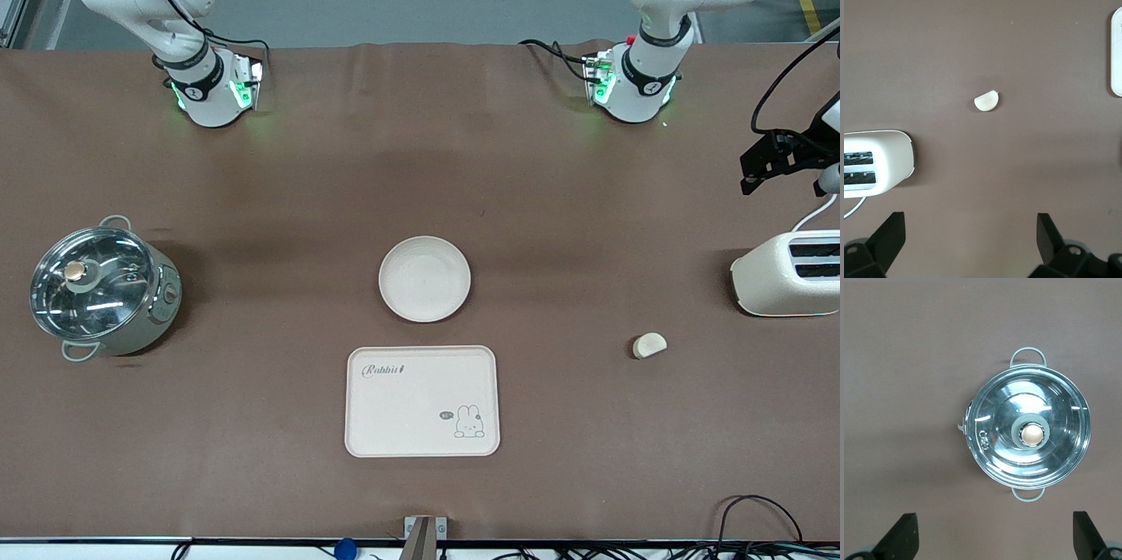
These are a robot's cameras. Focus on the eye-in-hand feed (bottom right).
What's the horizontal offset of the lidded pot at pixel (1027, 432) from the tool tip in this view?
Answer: Right by 0.038 metres
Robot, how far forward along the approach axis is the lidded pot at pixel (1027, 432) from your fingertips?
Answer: 0.295 metres
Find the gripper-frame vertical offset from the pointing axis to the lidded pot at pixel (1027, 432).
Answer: Up by 0.004 metres
